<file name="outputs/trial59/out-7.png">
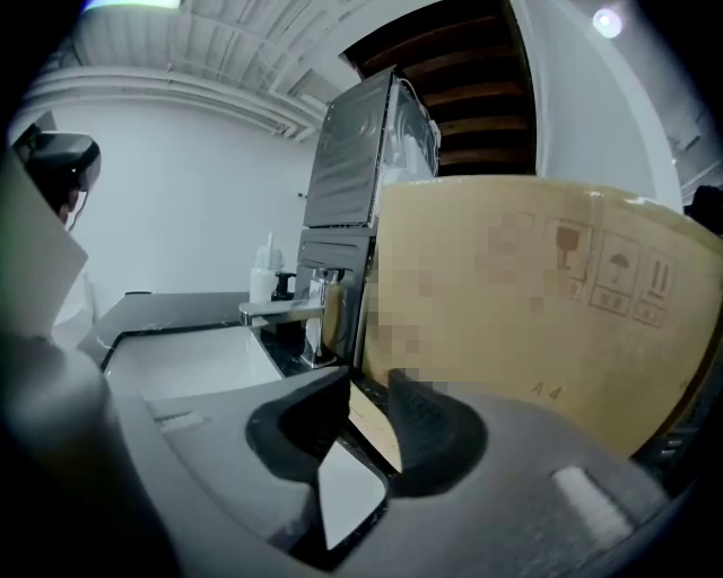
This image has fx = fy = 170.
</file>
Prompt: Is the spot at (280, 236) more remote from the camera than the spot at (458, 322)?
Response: yes

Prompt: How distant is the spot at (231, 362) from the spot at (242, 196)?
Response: About 91.0 inches, straight-line.

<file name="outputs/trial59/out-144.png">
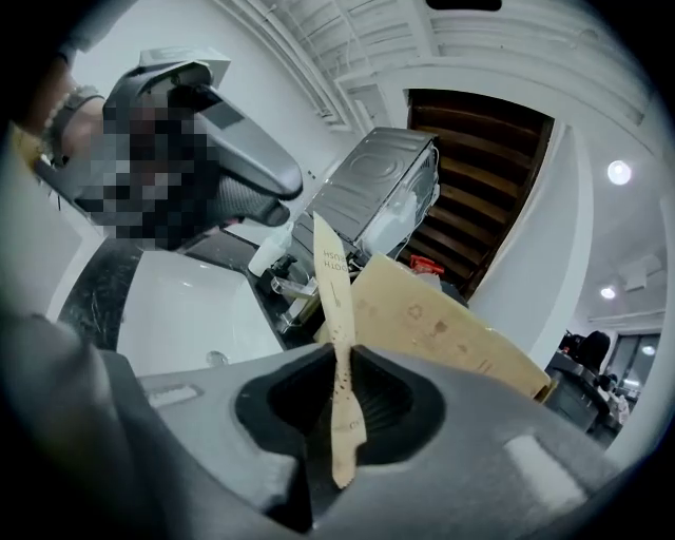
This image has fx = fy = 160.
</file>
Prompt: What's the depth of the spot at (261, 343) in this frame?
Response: Roughly 13.2 inches.

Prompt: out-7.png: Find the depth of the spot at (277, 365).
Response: The spot at (277, 365) sits about 10.3 inches away.

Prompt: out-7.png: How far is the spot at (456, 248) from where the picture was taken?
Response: It's roughly 6.7 inches from the lens.

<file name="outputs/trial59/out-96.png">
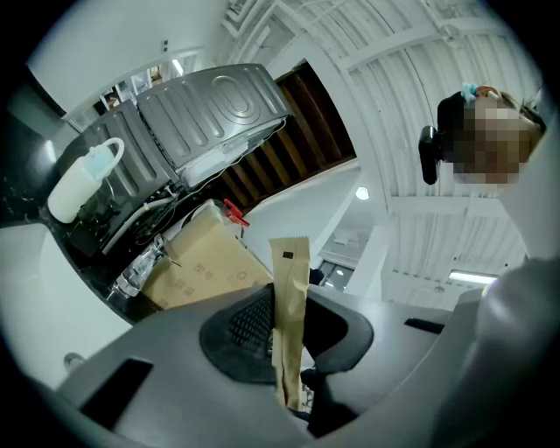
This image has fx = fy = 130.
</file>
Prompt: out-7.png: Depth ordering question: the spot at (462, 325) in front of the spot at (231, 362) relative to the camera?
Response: yes

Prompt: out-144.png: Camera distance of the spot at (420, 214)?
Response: 39.9 inches or so.

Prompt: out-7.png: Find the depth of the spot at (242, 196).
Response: 69.5 inches, roughly.

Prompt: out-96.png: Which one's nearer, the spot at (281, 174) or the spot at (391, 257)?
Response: Should be the spot at (281, 174).

